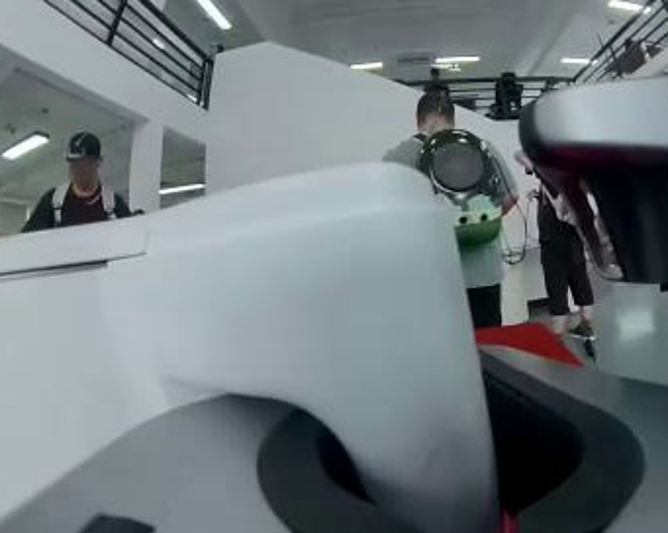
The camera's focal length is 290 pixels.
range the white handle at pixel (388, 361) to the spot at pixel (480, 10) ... 19 feet
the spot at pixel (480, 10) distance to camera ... 11 feet
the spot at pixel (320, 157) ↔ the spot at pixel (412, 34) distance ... 12 feet
